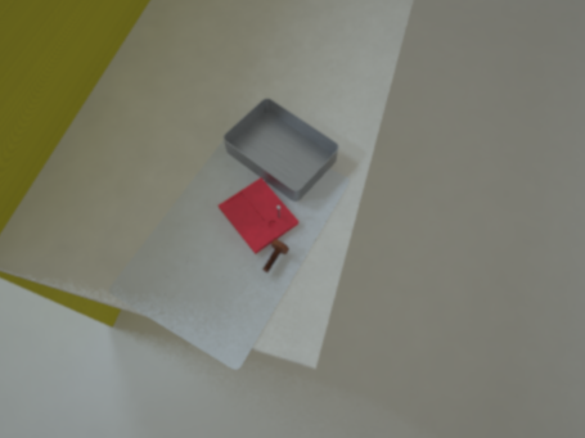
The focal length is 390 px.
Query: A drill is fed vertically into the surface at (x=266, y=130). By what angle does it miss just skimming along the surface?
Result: 90°
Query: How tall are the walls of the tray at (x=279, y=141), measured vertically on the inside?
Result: 4.7 cm
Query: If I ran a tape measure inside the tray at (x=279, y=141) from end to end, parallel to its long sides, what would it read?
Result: 22.3 cm
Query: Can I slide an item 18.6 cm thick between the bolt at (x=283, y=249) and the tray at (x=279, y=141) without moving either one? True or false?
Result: false
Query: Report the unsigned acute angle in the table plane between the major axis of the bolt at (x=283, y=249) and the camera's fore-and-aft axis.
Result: 29°
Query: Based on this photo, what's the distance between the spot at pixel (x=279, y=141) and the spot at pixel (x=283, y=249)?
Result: 29.5 cm
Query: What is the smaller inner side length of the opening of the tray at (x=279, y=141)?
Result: 15.7 cm
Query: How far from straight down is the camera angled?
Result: 26°
